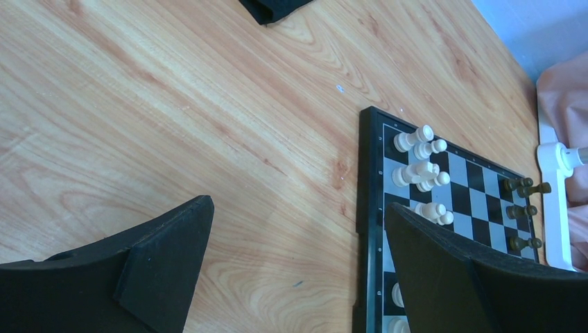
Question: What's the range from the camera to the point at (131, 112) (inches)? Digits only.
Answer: 7.0

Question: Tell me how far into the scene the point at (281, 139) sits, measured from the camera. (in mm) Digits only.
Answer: 228

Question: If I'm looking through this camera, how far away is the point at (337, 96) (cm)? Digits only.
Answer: 27.1

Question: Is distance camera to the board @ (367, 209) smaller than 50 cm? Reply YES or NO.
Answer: YES

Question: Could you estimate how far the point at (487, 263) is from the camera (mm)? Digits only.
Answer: 72

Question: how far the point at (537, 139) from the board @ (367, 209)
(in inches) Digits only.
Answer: 16.9

